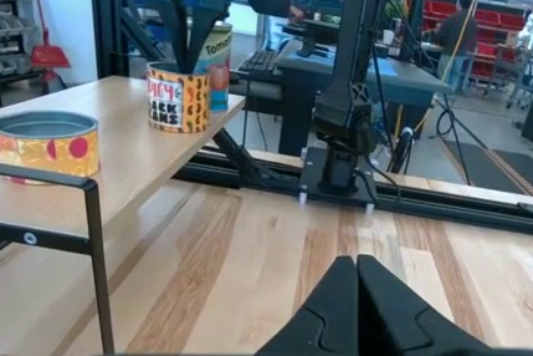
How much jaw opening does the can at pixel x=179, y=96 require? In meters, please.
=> It's about 0.057 m across.
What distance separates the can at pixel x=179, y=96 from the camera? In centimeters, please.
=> Estimated at 38.9 cm.
